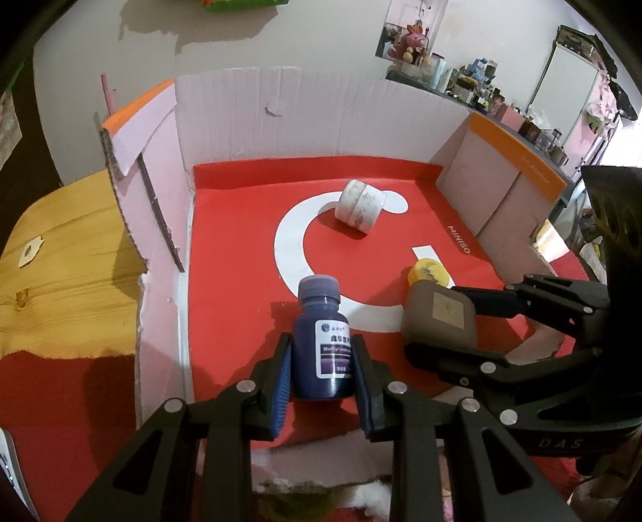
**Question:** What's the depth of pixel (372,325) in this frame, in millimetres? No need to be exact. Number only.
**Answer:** 146

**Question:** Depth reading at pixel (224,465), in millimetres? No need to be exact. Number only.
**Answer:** 45

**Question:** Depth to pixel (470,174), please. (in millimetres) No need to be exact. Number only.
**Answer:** 210

